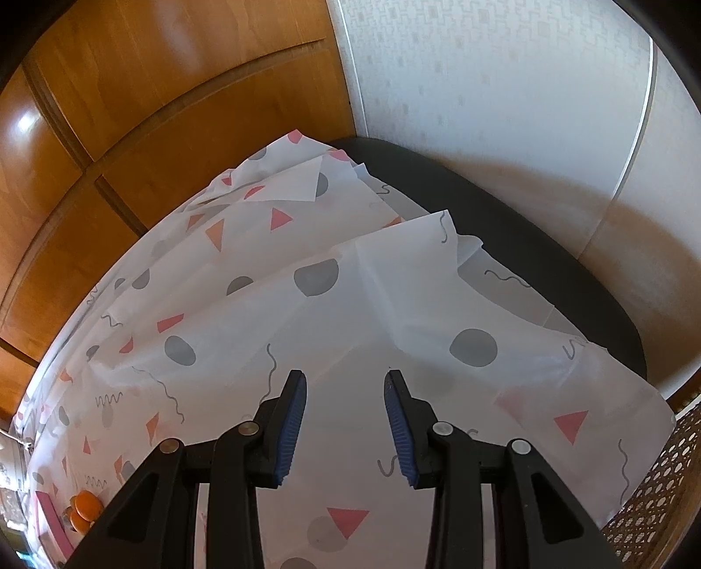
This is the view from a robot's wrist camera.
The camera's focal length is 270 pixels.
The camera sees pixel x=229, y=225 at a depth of 10.4in.
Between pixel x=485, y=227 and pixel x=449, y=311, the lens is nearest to pixel x=449, y=311.
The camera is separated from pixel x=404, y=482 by 5.7in.
